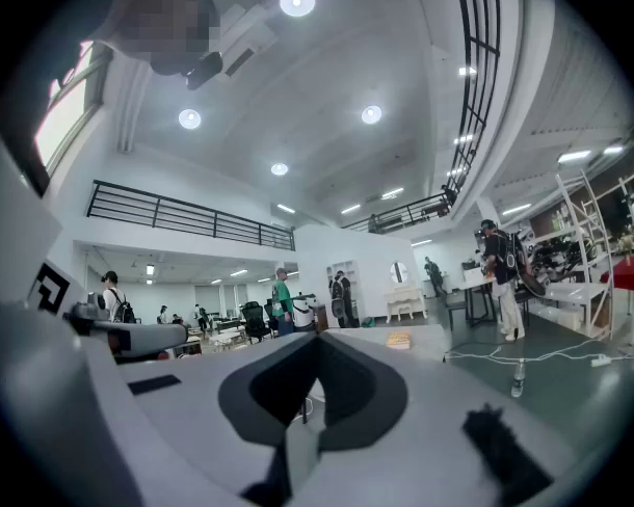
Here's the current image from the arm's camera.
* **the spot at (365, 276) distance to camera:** 419 centimeters
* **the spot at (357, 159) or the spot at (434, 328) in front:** the spot at (434, 328)
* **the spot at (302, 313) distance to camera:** 417 centimeters
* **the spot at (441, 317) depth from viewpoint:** 269 centimeters
